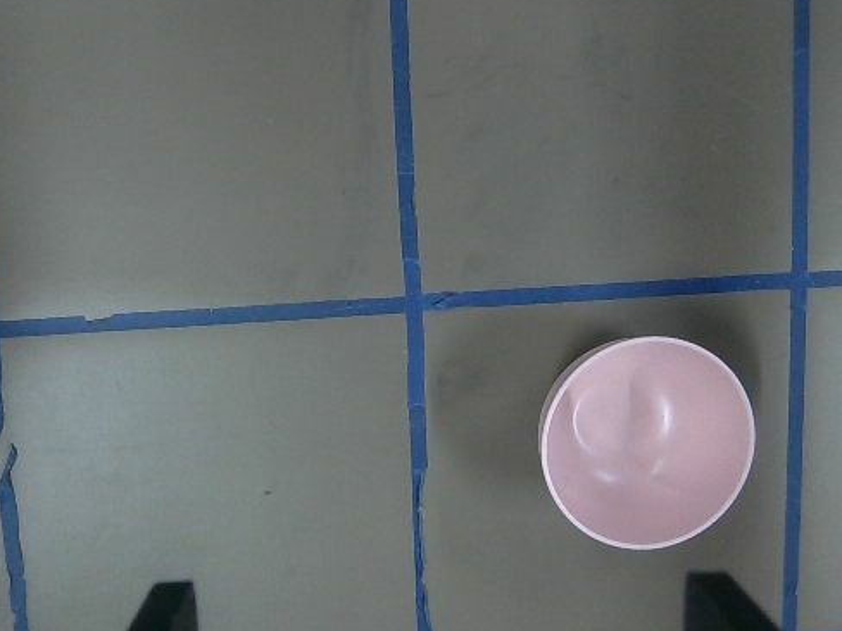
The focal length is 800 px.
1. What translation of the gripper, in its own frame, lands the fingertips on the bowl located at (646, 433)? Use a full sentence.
You'd move 5.8 inches to the right, 2.0 inches down and 12.5 inches forward.
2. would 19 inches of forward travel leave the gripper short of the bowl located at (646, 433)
No.
